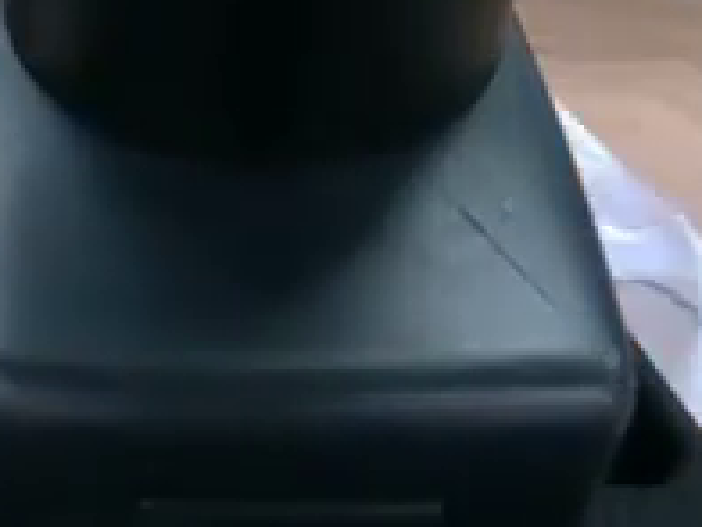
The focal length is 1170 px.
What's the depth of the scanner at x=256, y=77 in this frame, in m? 0.066 m.
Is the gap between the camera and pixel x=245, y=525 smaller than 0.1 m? Yes.
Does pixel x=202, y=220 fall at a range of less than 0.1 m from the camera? Yes.
